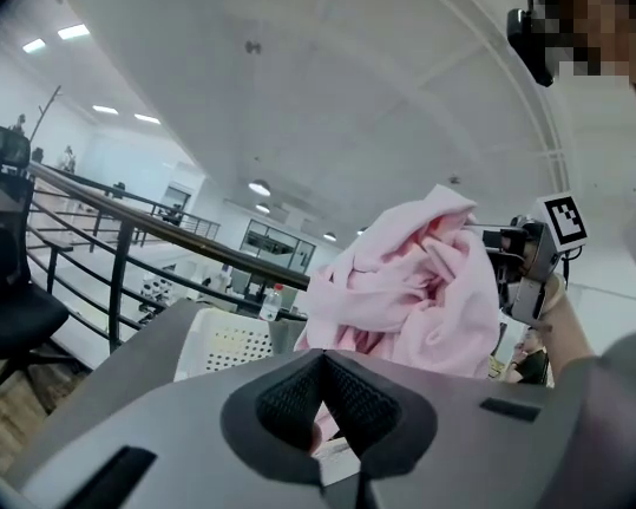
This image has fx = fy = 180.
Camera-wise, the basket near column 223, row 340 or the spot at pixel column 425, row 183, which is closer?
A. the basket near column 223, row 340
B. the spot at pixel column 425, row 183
A

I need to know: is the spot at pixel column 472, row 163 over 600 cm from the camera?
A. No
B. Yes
A

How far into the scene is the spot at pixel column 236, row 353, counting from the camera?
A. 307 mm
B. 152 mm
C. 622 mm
A

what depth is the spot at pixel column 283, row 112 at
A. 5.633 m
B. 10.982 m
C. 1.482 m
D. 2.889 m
D

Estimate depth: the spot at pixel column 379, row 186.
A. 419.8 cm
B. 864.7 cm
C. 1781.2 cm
A

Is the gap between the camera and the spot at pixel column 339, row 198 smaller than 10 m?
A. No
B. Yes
B

